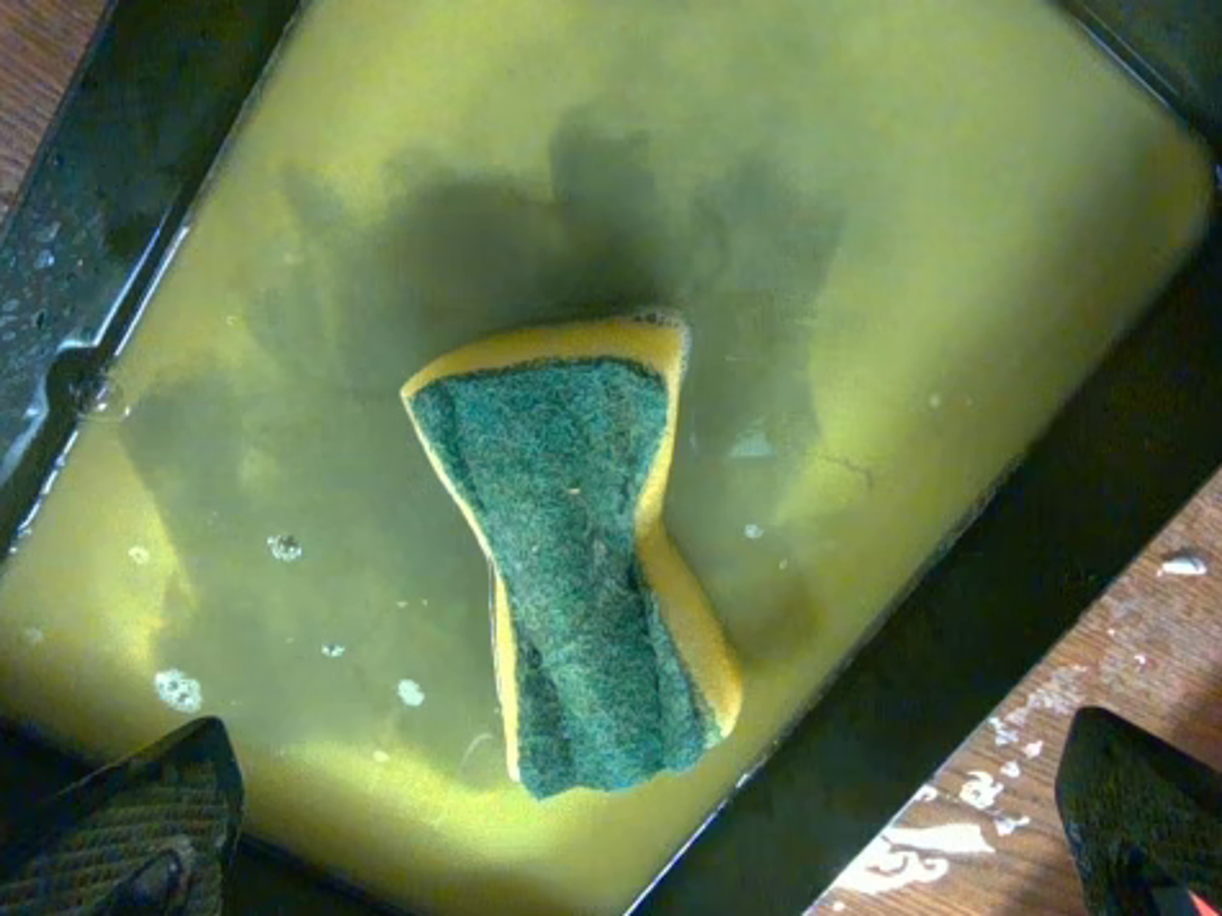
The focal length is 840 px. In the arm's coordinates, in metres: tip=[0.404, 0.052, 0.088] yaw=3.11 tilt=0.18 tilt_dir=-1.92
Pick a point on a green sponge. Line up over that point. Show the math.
Green sponge: at (541, 407)
Where the gripper would land: (630, 544)
Gap right in the image ≈ -0.015 m
Gap up in the image ≈ 0.028 m
Image right, in the arm's axes = (cos(yaw), sin(yaw)) = (cos(3.11), sin(3.11)) = (-1.000, 0.032)
Image up, in the arm's axes = (-sin(yaw), cos(yaw)) = (-0.032, -1.000)
Move = gap right × image right + gap up × image up = -0.015 × (-1.000, 0.032) + 0.028 × (-0.032, -1.000) = (0.014, -0.028) m
New position = tip + move = (0.404, 0.052) + (0.014, -0.028) = (0.418, 0.024) m
Length of the move = √(0.014² + (-0.028)²) = 0.031 m
Lined up before moving (within 0.02 m)? 0.031 ≥ 0.02, so no
